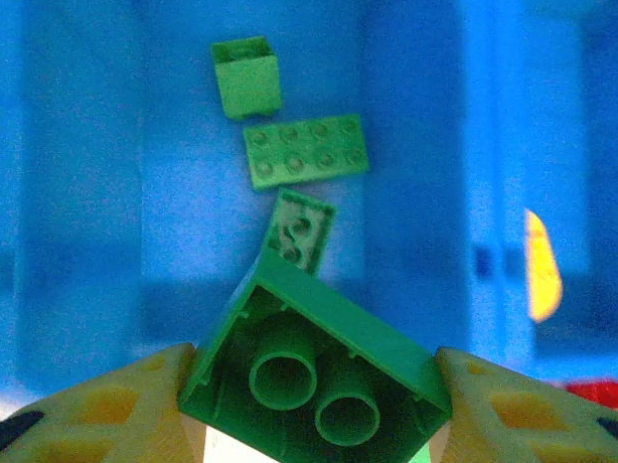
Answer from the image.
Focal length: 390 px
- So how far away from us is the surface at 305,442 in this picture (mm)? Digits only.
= 92
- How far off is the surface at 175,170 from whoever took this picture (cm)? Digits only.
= 21.6
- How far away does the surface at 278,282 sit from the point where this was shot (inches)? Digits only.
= 3.2
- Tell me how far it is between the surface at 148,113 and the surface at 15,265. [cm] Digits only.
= 12.7
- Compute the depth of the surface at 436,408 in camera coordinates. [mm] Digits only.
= 78
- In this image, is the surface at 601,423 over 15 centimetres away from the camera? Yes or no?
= no
